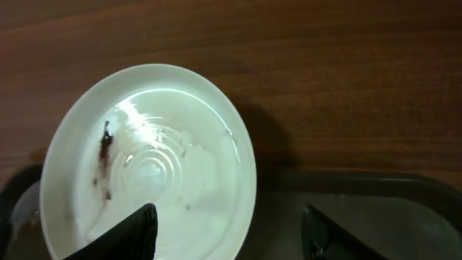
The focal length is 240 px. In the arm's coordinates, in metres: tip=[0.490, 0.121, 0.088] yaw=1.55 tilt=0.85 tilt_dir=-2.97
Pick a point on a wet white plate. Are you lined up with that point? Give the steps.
Wet white plate: at (180, 168)
Spot straight below the gripper: (248, 220)
Gap right in the image: about -0.056 m
Gap up in the image: about 0.039 m
Image right, in the arm's axes = (cos(yaw), sin(yaw)) = (cos(1.55), sin(1.55)) = (0.021, 1.000)
Image up, in the arm's axes = (-sin(yaw), cos(yaw)) = (-1.000, 0.021)
Move = gap right * image right + gap up * image up = -0.056 * (0.021, 1.000) + 0.039 * (-1.000, 0.021) = (-0.040, -0.055) m
New position = tip + move = (0.490, 0.121) + (-0.040, -0.055) = (0.450, 0.066) m
Length of the move = sqrt((-0.040)^2 + (-0.055)^2) = 0.068 m
Lined up (within 0.02 m)? 0.068 >= 0.02, so no
